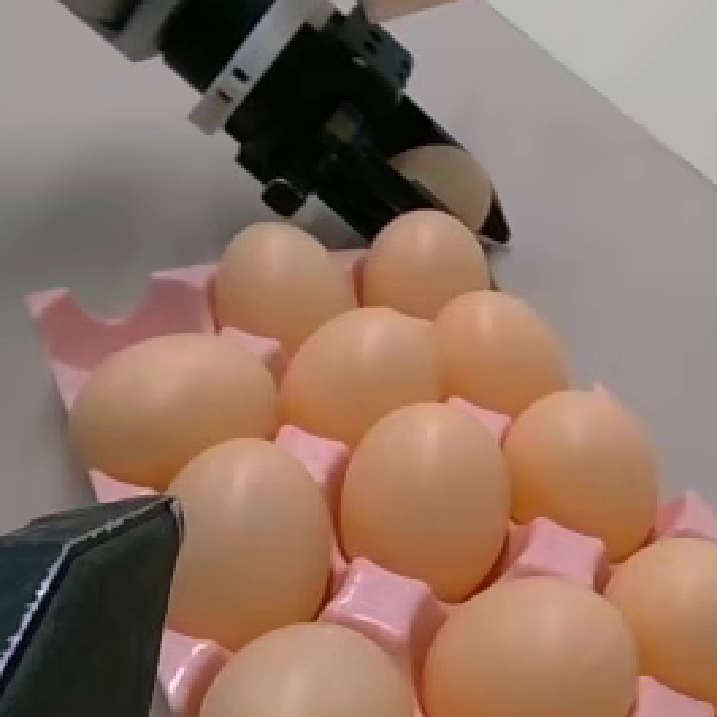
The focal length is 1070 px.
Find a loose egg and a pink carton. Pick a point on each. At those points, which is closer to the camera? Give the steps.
Loose egg: pixel (445, 188), depth ≈ 37.5 cm
Pink carton: pixel (101, 326), depth ≈ 30.4 cm
Depths: 30.4 < 37.5
Answer: pink carton
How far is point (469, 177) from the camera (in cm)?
37.8
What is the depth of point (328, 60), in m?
0.339
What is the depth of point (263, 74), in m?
0.339
